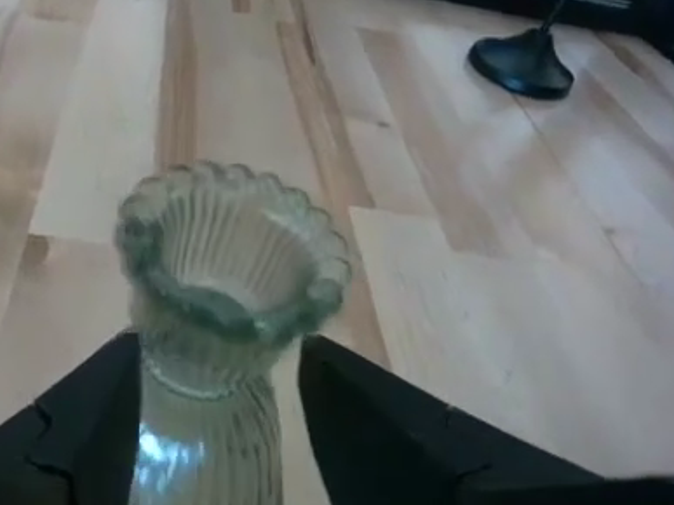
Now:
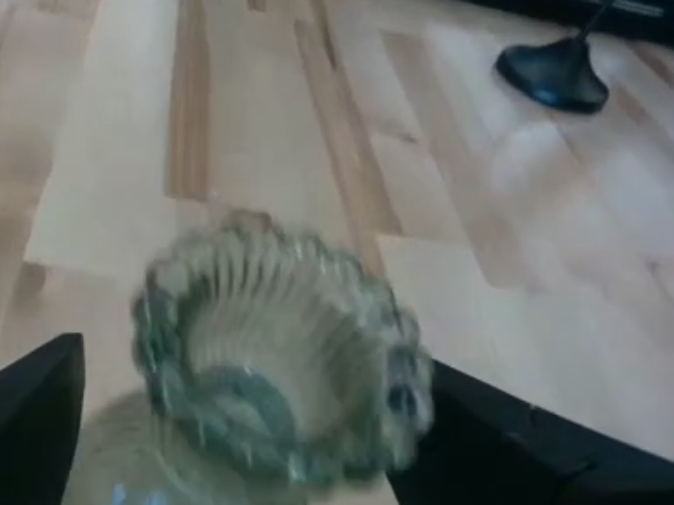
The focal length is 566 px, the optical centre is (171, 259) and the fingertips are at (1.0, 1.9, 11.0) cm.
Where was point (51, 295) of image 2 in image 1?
[55, 262]
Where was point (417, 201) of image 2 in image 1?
[388, 178]
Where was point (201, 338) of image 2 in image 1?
[174, 254]
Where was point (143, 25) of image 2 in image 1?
[134, 28]
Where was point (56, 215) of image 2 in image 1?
[58, 195]
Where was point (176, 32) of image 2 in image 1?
[165, 33]
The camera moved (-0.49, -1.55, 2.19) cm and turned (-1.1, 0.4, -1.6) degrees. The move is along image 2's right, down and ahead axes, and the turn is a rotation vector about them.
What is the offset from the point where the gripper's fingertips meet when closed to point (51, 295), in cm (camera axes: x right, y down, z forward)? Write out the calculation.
Same point in image 1: (55, 262)
Lens distortion: small
With the camera's turn undone = (55, 262) rotated by (1.1, -0.4, 1.6) degrees = (51, 248)
Disparity in y = 248 - 295 = -47 px
Pixels from centre = 248 - 259 = -11 px
Depth = (focal length × move down - pixels from centre × move ahead) / disparity = (566 × (-1.55) - (-11) × 2.19) / (-47) = (-877.3 - (-24.09)) / (-47) = -853.21 / (-47) = 18.2 cm
Right of the camera = (x - centre x) × depth / focal length = (51 - 171) × 18.2 / 566 = -3.9 cm
Down from the camera = (y - centre y) × depth / focal length = (295 - 259) × 18.2 / 566 = 1.2 cm
From the fingertips = (right, down, depth) - fingertips = (-3.9, 1.2, 18.2) - (1.0, 1.9, 11.0) = (-4.9, -0.7, 7.2) cm
Between the fingers? no
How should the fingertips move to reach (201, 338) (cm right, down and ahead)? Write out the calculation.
Same point in image 1: (174, 254)
Lens distortion: small
With the camera's turn undone = (174, 254) rotated by (1.1, -0.4, 1.6) degrees = (170, 243)
Disparity in y = 243 - 338 = -95 px
Pixels from centre = 243 - 259 = -16 px
Depth = (focal length × move down - pixels from centre × move ahead) / disparity = (566 × (-1.55) - (-16) × 2.19) / (-95) = (-877.3 - (-35.04)) / (-95) = -842.26 / (-95) = 8.9 cm
Right of the camera = (x - centre x) × depth / focal length = (201 - 171) × 8.9 / 566 = 0.5 cm
Down from the camera = (y - centre y) × depth / focal length = (338 - 259) × 8.9 / 566 = 1.2 cm
From the fingertips = (right, down, depth) - fingertips = (0.5, 1.2, 8.9) - (1.0, 1.9, 11.0) = (-0.5, -0.7, -2.1) cm
Between the fingers? maybe
